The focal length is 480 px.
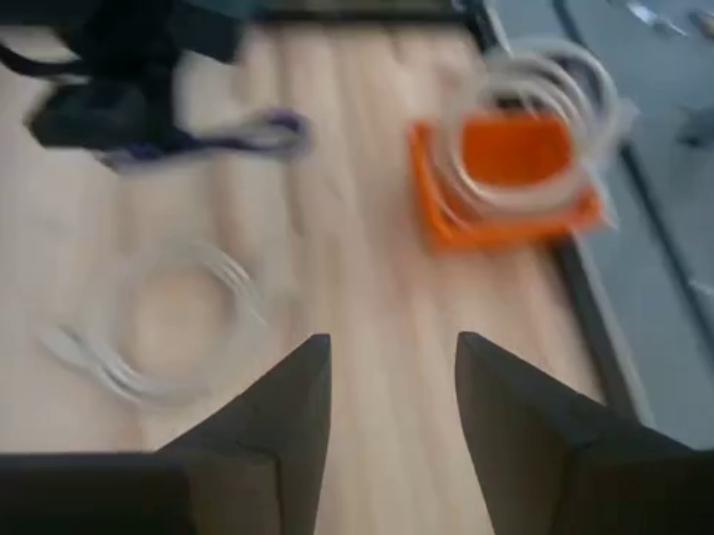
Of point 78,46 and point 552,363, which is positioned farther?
point 552,363

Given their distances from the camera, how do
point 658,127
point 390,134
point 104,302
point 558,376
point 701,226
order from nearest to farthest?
point 104,302 → point 558,376 → point 390,134 → point 701,226 → point 658,127

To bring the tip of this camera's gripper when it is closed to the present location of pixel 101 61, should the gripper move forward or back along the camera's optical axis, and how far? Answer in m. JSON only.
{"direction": "forward", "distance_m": 0.147}

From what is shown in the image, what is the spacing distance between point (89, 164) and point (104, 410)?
0.222m

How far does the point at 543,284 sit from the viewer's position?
463mm

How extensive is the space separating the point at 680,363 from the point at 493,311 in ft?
4.240

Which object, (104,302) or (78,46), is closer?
(78,46)

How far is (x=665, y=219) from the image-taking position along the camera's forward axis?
160.9 centimetres

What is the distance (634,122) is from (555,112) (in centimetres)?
164.1

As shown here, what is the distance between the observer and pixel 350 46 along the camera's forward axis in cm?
53.9

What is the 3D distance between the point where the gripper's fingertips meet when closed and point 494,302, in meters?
0.357

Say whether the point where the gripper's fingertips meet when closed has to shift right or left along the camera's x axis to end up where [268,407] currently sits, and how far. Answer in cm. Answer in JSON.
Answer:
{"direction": "left", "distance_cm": 2.2}

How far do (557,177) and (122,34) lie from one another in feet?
1.135

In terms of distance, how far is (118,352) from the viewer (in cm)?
37.5

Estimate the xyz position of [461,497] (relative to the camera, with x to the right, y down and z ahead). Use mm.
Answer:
(82, 180, 375)

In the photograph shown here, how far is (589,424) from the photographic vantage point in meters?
0.066

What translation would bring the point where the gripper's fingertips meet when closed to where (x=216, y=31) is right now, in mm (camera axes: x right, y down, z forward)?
(-90, -154, 166)

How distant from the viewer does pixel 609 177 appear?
5.373ft

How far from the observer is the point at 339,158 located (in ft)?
1.572

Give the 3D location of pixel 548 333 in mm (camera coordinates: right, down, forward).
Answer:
(175, 61, 443)

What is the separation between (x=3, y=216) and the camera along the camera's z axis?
0.401 metres

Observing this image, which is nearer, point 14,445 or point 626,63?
point 14,445

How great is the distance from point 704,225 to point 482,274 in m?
1.585

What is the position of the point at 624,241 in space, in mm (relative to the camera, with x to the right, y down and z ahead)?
(855, -83, 1545)

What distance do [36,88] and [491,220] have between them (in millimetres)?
444

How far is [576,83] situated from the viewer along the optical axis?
415 mm

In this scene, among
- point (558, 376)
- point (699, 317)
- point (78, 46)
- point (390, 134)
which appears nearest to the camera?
point (78, 46)
